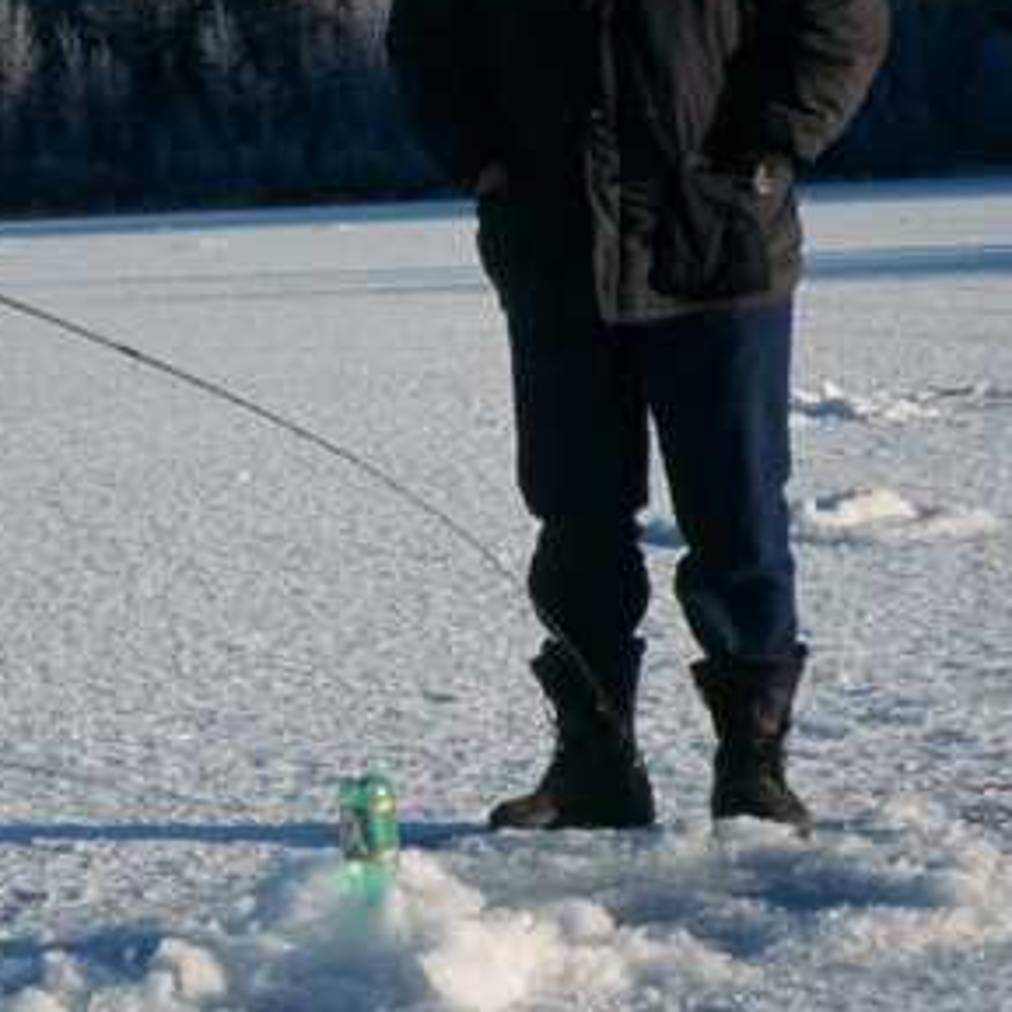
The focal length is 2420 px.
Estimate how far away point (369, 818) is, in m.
3.584
